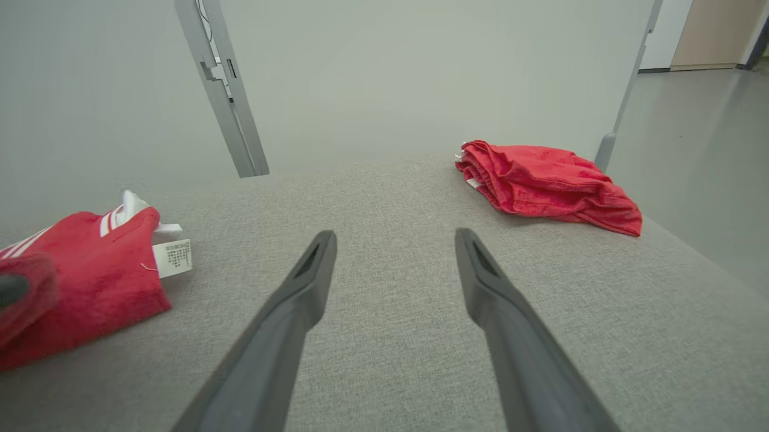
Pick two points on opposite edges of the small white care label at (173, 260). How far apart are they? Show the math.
Real size ≈ 2.8 cm
Edge pixels: (170, 242), (177, 274)
Apparent size = sqrt((177 - 170)^2 + (274 - 242)^2) = 33 px
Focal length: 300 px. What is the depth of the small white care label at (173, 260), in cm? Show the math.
Distance from the camera = focal length * real size / apparent size = 300 * 2.8 / 33 = 25.5 cm
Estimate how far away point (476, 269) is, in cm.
8.6
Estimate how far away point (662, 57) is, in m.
2.54
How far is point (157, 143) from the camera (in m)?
0.66
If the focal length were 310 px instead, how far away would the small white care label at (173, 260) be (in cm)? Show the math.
Distance from the camera = focal length * real size / apparent size = 310 * 2.8 / 33 = 26.3 cm
